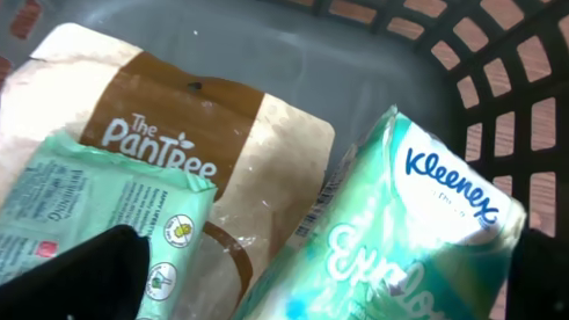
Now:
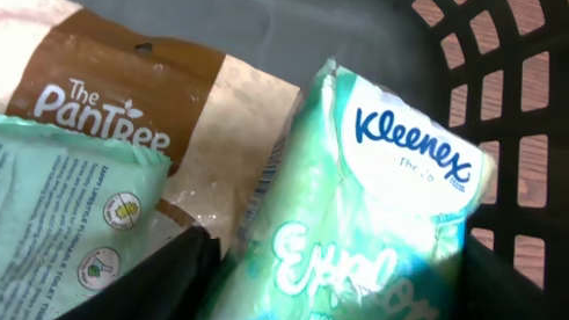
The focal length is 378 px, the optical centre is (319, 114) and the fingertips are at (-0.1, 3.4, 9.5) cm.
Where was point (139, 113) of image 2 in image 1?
[191, 144]
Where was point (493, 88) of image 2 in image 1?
[505, 125]
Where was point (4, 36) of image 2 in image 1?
[78, 75]
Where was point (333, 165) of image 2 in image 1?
[385, 187]
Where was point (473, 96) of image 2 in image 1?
[487, 134]
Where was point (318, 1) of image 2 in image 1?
[345, 45]
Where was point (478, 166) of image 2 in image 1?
[505, 212]
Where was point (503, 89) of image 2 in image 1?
[515, 129]
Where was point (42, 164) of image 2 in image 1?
[114, 188]
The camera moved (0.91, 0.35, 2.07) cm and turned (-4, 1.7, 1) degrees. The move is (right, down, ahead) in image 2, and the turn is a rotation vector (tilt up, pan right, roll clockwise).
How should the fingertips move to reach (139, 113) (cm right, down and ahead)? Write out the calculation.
In image 1: (191, 144)
Lens distortion: small
Corrected for the turn = (191, 144) rotated by (4, -1.7, -1) degrees = (179, 120)
Shift in x = 179 - 139 = 40 px
Pixels from centre = 179 - 319 = -140 px
Depth = (focal length * move right - pixels from centre * move ahead) / shift = (378 * 0.91 - (-140) * 2.07) / 40 = (343.98 - (-289.8)) / 40 = 633.78 / 40 = 15.8 cm
Right of the camera = (x - centre x) * depth / focal length = (139 - 319) * 15.8 / 378 = -7.5 cm
Down from the camera = (y - centre y) * depth / focal length = (113 - 114) * 15.8 / 378 = 0.0 cm
From the fingertips = (right, down, depth) - fingertips = (-7.5, 0.0, 15.8) - (-0.1, 3.4, 9.5) = (-7.4, -3.4, 6.3) cm
Would the fingertips close on that exact spot? no
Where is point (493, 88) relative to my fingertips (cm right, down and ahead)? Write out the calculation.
In image 1: (505, 125)
Lens distortion: small
Corrected for the turn = (505, 125) rotated by (4, -1.7, -1) degrees = (491, 96)
Shift in y = 96 - 88 = 8 px, too small to triangulate
Estimated depth ~ 16.6 cm
Right of the camera = (x - centre x) * depth / focal length = (493 - 319) * 16.6 / 378 = 7.6 cm
Down from the camera = (y - centre y) * depth / focal length = (88 - 114) * 16.6 / 378 = -1.1 cm
From the fingertips = (right, down, depth) - fingertips = (7.6, -1.1, 16.6) - (-0.1, 3.4, 9.5) = (7.7, -4.5, 7.1) cm
Would the fingertips close on that exact spot? no
